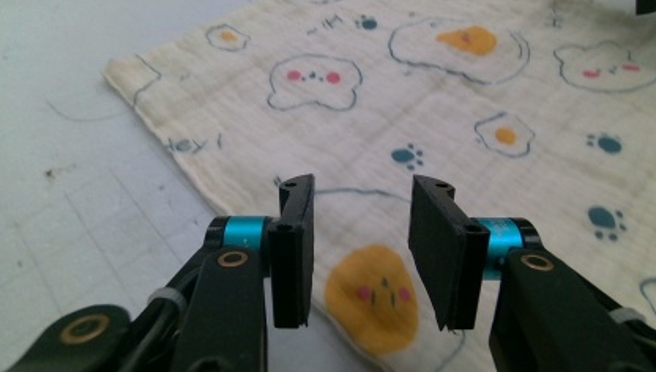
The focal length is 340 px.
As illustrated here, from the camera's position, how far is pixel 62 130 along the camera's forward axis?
0.558 feet

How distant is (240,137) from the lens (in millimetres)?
168

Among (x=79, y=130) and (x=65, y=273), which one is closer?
(x=65, y=273)

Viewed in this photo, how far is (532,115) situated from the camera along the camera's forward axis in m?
0.182

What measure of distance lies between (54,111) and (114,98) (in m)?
0.029

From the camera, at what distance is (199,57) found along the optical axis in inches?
8.17

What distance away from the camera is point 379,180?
0.154m

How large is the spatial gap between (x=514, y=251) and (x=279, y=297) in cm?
5.1

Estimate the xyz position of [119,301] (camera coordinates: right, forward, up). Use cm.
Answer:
(-7.4, 12.0, -4.1)

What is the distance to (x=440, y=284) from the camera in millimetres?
77

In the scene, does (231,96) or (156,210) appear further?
(231,96)

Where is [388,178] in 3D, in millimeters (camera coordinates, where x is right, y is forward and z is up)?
(27, 155, 3)

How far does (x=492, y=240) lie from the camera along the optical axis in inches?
3.00

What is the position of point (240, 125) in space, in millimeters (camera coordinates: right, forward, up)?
(-44, 173, 31)

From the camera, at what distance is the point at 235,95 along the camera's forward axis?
18.7 cm

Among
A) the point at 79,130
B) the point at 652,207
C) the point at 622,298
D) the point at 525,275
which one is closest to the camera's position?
the point at 525,275

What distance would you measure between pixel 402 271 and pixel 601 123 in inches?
5.66

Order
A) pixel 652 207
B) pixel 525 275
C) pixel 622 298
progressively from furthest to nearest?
pixel 652 207 → pixel 622 298 → pixel 525 275

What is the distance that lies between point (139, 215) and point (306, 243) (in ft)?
0.317

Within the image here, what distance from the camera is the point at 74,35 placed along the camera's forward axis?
8.67 inches

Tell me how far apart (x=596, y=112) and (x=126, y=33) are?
11.29 inches

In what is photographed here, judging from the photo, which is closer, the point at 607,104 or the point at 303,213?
the point at 303,213

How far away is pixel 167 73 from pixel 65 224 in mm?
102
